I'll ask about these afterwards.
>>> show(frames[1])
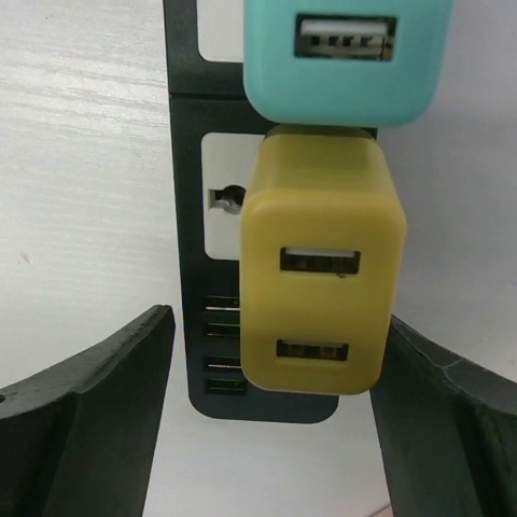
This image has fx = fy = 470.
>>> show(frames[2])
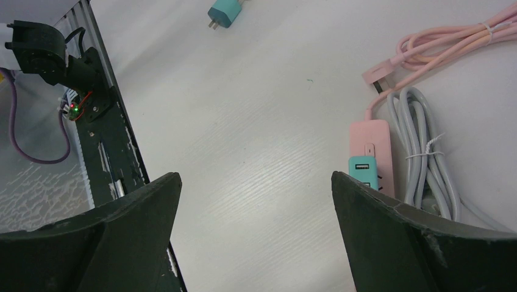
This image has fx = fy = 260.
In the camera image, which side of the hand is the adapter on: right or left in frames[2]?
right
